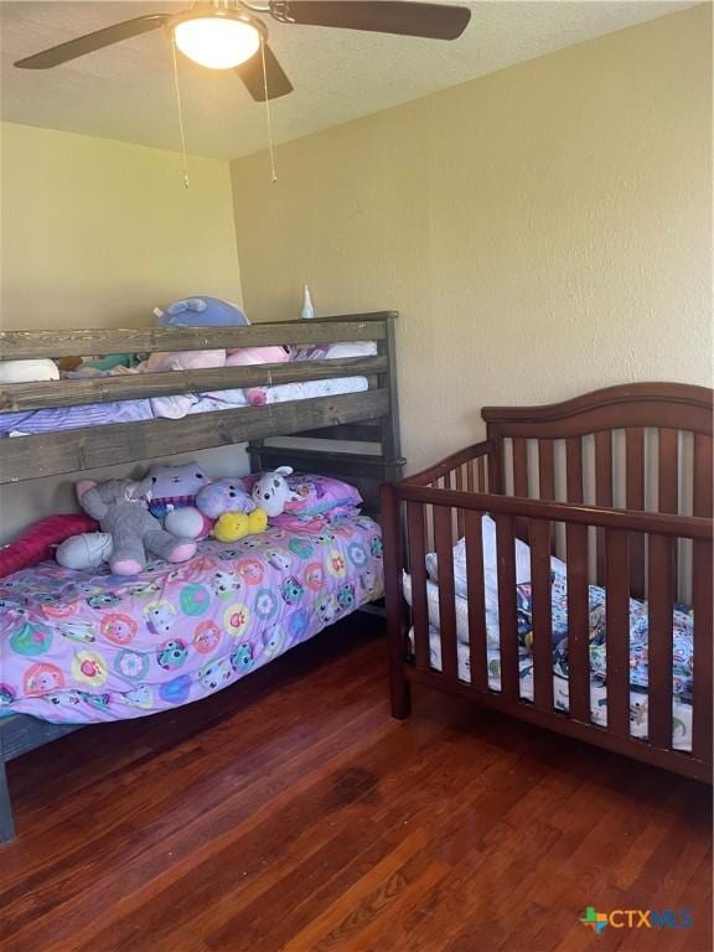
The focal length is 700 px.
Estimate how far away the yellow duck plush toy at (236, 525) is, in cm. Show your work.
Opposite edges: (210, 530), (268, 521)
Real span ≈ 22.2 cm
Span in the image = √((268 - 210)² + (530 - 521)²) = 59 px
Distance from the camera = focal length × real span / span in the image = 700 × 22.2 / 59 = 263.4 cm
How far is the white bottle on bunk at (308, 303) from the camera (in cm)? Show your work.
Opposite edges: (307, 284), (307, 319)
Real span ≈ 15.8 cm
Span in the image = 319 - 284 = 35 px
Distance from the camera = focal length × real span / span in the image = 700 × 15.8 / 35 = 316.0 cm
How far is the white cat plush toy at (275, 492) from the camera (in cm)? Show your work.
Opposite edges: (252, 489), (292, 473)
Real span ≈ 18.3 cm
Span in the image = √((292 - 252)² + (489 - 473)²) = 43 px
Distance from the camera = focal length × real span / span in the image = 700 × 18.3 / 43 = 297.9 cm
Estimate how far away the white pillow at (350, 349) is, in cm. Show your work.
Opposite edges: (326, 352), (377, 348)
Real span ≈ 20.7 cm
Span in the image = √((377 - 326)² + (352 - 348)²) = 51 px
Distance from the camera = focal length × real span / span in the image = 700 × 20.7 / 51 = 284.1 cm
